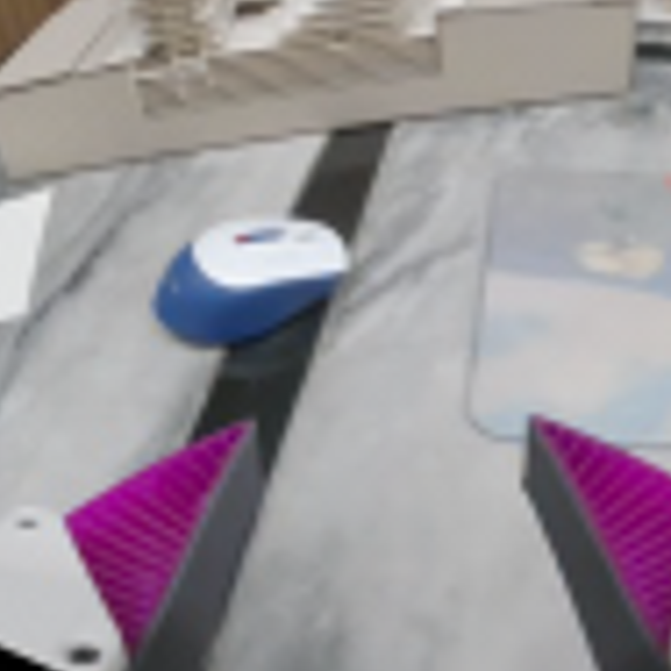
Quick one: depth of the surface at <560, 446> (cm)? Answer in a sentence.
Relative to the camera, the surface at <560, 446> sits at a depth of 14.0cm.
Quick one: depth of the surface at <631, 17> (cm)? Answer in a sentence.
Relative to the camera, the surface at <631, 17> sits at a depth of 39.8cm.
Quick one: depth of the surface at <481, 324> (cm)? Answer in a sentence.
Relative to the camera, the surface at <481, 324> sits at a depth of 31.0cm.
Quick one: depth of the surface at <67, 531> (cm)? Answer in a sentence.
Relative to the camera, the surface at <67, 531> sits at a depth of 10.6cm.
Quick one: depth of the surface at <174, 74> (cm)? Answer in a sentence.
Relative to the camera, the surface at <174, 74> sits at a depth of 42.4cm.
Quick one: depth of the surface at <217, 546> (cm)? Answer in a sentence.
Relative to the camera, the surface at <217, 546> sits at a depth of 12.5cm.
